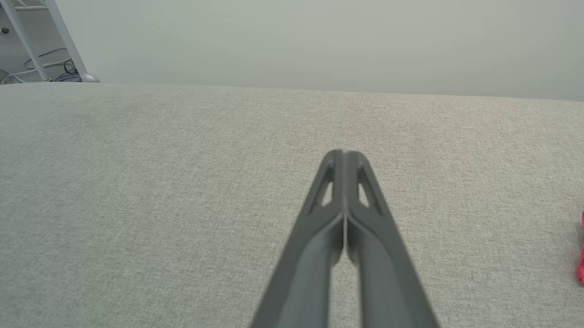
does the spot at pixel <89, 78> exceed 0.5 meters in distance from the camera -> yes
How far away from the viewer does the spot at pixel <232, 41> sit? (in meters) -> 0.709 meters
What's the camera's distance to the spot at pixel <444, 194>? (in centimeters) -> 30.2 centimeters
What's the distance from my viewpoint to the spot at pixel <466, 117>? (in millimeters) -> 401 millimeters
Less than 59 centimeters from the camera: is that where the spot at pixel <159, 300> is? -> yes
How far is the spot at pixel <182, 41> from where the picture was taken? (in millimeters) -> 743 millimeters
